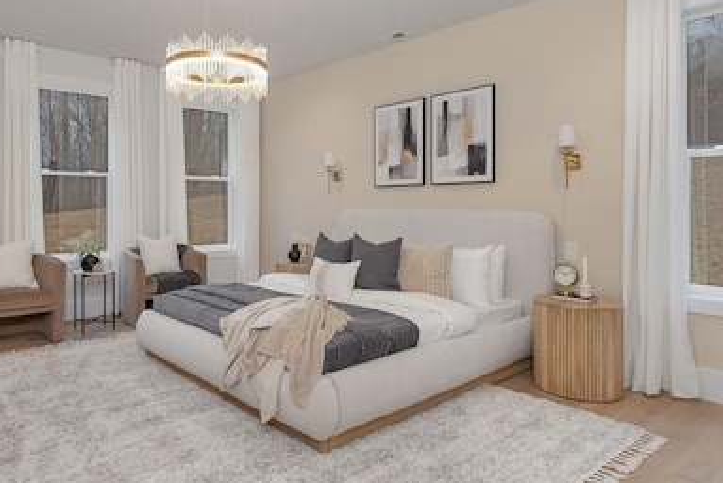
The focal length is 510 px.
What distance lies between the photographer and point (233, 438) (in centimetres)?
274

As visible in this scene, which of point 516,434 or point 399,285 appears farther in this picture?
point 399,285

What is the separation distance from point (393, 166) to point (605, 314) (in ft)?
8.05

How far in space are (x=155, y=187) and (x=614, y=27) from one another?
4782 mm

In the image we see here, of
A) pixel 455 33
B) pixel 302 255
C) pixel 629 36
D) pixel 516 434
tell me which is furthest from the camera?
pixel 302 255

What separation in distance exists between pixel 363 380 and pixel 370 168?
3142 millimetres

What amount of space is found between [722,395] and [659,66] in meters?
2.13

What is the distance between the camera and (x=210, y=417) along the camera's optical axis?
2.98 metres

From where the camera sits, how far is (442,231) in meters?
4.71

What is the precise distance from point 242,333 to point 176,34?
3.22m

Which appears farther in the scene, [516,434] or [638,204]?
[638,204]

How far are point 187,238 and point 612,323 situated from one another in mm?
4734

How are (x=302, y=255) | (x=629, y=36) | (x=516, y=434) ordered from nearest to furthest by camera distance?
(x=516, y=434)
(x=629, y=36)
(x=302, y=255)

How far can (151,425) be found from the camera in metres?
2.84

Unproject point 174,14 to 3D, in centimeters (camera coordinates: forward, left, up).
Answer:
(414, 163, 197)

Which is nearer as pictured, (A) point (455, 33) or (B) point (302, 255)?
(A) point (455, 33)

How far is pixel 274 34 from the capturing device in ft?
15.6

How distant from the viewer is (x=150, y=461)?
246 cm

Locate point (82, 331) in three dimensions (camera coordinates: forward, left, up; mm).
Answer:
(4839, 2773, -877)

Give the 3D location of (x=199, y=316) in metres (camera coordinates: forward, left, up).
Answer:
(3.47, 1.14, -0.50)

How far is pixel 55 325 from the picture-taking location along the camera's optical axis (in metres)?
4.42

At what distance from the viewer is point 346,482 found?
2402 mm

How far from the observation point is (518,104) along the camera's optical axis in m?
4.39
